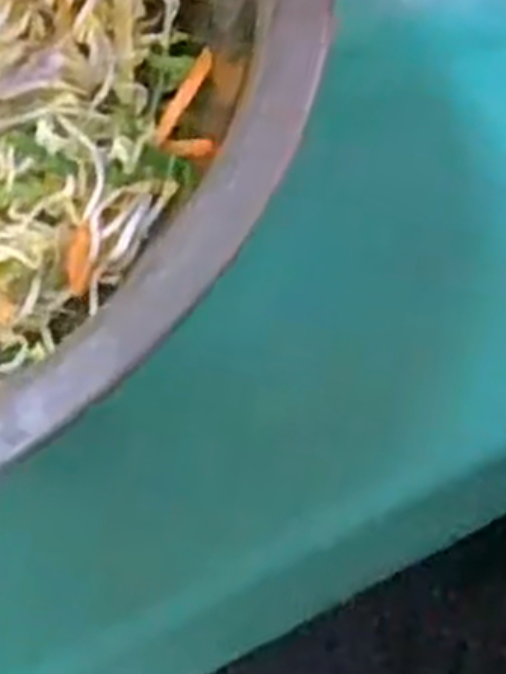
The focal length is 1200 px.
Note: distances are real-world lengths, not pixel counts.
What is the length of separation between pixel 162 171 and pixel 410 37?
0.144m

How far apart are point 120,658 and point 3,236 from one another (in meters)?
0.129

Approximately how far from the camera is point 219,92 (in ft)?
1.286

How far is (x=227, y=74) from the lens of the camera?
15.39 inches

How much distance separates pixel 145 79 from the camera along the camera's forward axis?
14.99 inches

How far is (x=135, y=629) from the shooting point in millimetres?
355

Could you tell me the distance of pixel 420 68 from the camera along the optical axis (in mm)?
463

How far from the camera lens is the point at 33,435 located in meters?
0.241

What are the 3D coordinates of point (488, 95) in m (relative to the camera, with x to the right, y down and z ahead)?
(0.091, -0.093, 0.464)

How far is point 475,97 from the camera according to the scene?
1.520ft

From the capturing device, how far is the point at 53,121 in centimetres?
36.8

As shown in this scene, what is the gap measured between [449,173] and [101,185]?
14.4 centimetres

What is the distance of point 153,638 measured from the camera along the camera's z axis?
0.358 meters

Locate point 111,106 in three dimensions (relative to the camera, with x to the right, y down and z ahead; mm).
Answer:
(-46, -74, 380)

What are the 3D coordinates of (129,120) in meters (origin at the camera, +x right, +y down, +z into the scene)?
(-0.040, -0.070, 0.381)
